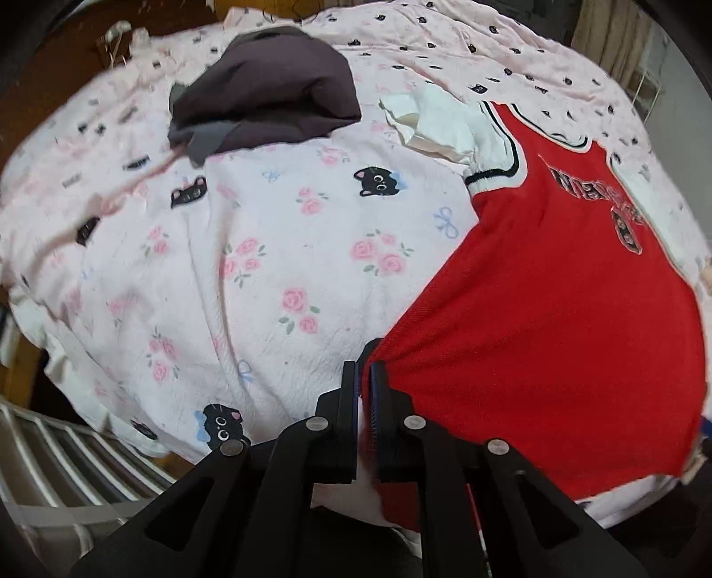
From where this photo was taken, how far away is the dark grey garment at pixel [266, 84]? Depth: 15.6 centimeters.
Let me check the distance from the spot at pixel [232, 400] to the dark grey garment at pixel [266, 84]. About 22.1 centimeters apart.
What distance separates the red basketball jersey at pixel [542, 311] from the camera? 11.5 centimeters, roughly.
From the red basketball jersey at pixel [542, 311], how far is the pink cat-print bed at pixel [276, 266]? Straight line: 13.5 centimeters.
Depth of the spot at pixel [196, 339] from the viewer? It's 11.5 centimeters away.
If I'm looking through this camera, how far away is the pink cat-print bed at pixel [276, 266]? Depth: 12.8 centimeters.
